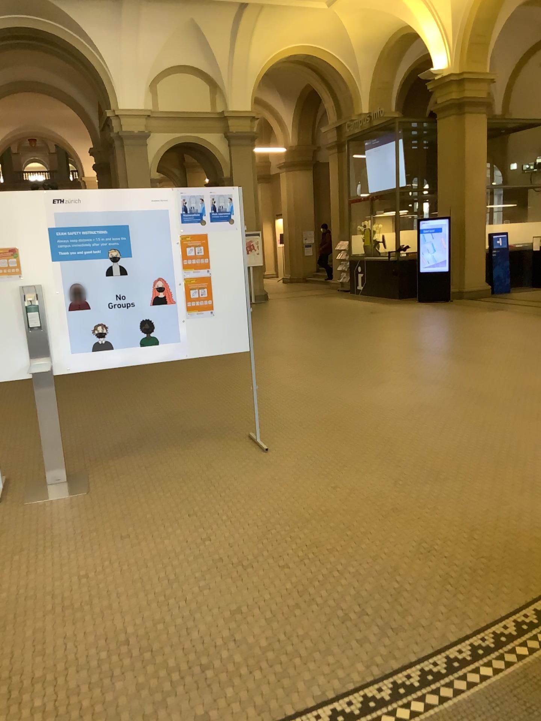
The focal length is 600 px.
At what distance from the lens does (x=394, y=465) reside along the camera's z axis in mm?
3992

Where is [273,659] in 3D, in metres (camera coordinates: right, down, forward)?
(0.01, 1.13, 2.21)

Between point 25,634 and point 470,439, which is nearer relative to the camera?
point 25,634

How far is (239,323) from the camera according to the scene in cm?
443

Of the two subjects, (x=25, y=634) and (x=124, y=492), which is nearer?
(x=25, y=634)

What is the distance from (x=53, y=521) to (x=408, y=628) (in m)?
2.11

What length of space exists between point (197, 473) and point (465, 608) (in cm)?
207

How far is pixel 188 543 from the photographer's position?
10.2 feet

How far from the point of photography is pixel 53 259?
12.8 ft

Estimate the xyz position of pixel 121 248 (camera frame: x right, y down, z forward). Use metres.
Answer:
(-1.00, -0.71, 4.05)

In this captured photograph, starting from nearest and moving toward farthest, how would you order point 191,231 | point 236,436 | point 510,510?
point 510,510 < point 191,231 < point 236,436

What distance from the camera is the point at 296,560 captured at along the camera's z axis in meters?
2.89

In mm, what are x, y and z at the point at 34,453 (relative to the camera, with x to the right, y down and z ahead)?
(-1683, 721, 4281)

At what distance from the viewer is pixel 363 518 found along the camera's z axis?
10.8 feet

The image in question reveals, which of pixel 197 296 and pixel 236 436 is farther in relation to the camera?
pixel 236 436

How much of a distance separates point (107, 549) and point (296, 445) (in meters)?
1.73

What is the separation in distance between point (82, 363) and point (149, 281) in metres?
0.72

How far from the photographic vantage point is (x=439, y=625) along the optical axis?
234 cm

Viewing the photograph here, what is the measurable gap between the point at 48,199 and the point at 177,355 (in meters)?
1.32

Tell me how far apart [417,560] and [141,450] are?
2.39m

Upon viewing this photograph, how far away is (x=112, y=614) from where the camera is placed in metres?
2.54

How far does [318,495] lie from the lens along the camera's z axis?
3.60 meters

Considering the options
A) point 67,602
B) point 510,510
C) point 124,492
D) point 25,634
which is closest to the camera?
point 25,634
